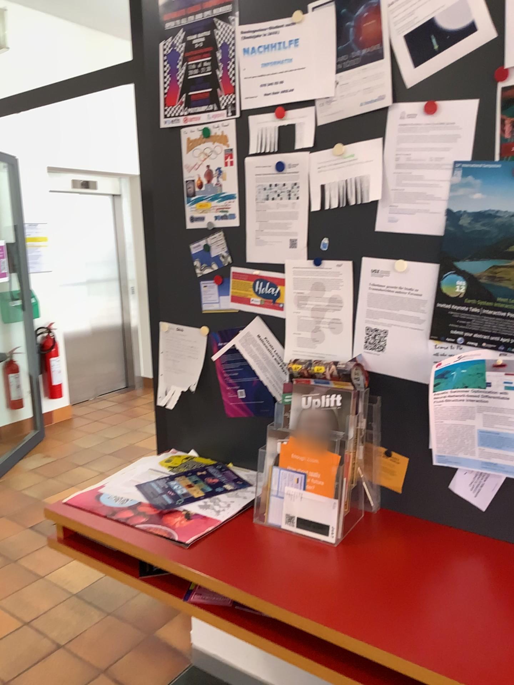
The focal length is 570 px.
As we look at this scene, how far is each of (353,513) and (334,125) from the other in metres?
1.00

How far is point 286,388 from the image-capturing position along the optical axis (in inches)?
62.2

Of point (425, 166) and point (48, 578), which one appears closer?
point (425, 166)

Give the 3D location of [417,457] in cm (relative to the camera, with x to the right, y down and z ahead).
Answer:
(42, 32, 147)

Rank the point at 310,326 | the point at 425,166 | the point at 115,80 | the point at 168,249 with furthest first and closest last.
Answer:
the point at 115,80 → the point at 168,249 → the point at 310,326 → the point at 425,166

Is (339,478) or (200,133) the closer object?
(339,478)

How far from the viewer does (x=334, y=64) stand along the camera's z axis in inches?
56.1

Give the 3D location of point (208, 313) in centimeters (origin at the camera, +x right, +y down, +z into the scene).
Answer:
(-15, -7, 182)

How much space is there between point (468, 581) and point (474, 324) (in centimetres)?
56

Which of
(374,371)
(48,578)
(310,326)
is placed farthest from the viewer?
(48,578)

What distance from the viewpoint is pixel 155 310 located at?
192cm

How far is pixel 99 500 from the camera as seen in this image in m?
1.60

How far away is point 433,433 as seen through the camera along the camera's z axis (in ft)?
4.68

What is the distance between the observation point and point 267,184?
63.3 inches

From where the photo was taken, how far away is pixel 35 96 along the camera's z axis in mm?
2812

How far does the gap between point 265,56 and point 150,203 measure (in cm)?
60

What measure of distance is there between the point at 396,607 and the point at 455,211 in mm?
863

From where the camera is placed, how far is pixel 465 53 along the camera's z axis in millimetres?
1241

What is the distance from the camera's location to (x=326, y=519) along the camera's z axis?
1.40m

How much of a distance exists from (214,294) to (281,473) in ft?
2.00

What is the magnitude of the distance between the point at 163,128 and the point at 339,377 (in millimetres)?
967

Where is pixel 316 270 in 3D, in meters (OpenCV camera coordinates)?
(0.16, -0.18, 1.56)

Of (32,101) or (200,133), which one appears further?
(32,101)
